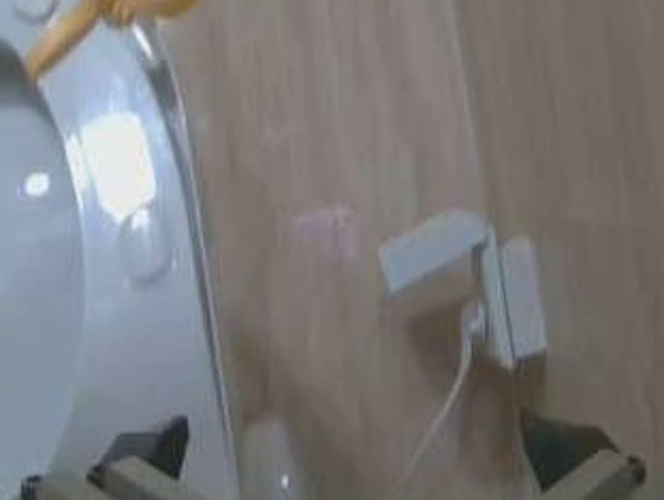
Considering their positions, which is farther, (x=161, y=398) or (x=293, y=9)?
(x=293, y=9)

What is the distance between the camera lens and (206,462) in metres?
0.461

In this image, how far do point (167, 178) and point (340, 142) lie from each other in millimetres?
401

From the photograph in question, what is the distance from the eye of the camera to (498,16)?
691 millimetres

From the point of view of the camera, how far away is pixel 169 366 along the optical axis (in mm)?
466

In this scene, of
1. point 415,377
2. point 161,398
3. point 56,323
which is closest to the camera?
point 161,398

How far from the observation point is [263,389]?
0.861m

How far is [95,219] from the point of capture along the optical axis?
1.669ft

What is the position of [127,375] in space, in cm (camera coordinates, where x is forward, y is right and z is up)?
(46.8, -13.8, -6.3)

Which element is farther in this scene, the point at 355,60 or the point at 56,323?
the point at 355,60

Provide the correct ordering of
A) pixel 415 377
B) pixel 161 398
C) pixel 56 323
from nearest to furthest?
1. pixel 161 398
2. pixel 56 323
3. pixel 415 377

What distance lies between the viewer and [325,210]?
873 mm

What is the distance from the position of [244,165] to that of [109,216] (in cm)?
37.8

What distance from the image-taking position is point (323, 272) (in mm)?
869

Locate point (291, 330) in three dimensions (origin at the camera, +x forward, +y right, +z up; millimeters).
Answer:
(863, -50, -74)

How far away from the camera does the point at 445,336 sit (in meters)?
0.856

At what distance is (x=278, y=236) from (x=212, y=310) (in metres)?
0.394

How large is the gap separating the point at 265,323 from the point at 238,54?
0.260 m

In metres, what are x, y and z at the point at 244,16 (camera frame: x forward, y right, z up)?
(0.888, -0.113, 0.227)

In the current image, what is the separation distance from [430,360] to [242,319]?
23.5 cm

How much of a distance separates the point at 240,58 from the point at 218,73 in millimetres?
31

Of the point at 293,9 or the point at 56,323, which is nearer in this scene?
the point at 56,323

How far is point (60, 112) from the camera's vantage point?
0.544 metres
